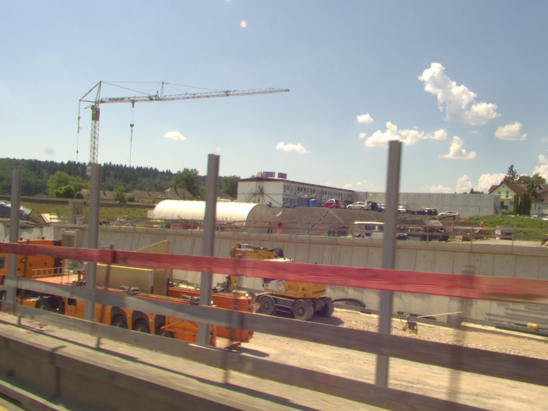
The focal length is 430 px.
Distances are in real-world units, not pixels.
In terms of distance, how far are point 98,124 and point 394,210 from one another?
263 ft

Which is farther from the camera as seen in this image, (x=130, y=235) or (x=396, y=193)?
(x=130, y=235)

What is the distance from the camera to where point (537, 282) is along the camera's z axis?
2454cm

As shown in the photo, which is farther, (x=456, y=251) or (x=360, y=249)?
(x=360, y=249)

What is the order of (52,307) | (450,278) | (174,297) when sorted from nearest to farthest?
(174,297)
(52,307)
(450,278)

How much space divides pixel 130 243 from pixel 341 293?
25911 mm

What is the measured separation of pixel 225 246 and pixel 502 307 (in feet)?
77.5

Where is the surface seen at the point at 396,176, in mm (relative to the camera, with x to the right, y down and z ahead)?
(2495, -569, 8440)

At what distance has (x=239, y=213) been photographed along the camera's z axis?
79304mm

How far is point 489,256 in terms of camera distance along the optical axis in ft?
86.7

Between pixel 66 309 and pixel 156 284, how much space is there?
479cm

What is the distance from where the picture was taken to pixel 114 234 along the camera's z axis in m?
49.0

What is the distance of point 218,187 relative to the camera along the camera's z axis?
11.4 m

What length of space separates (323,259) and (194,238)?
48.8ft

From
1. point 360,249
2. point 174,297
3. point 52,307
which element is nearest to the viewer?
point 174,297

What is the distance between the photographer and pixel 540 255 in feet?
81.5

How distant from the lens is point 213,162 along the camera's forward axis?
1135 centimetres

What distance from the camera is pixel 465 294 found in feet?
87.6

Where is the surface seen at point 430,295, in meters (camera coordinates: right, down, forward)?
(10.65, 5.89, 27.95)

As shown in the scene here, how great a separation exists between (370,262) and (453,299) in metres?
6.41

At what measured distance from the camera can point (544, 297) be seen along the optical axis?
24.2 metres

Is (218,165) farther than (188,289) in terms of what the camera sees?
No

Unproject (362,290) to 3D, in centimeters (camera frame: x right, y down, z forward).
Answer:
(656, 602, 3084)
